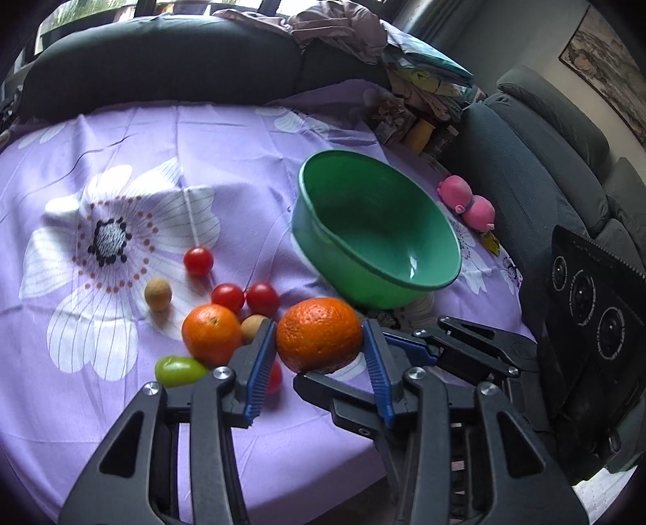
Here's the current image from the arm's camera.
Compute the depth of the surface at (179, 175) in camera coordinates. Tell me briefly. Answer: Approximately 22.8 cm.
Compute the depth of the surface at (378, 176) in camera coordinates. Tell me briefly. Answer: Approximately 32.8 cm.
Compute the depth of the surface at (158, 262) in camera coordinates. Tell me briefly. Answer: Approximately 19.4 cm.
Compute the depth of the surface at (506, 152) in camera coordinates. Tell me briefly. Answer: Approximately 59.3 cm.
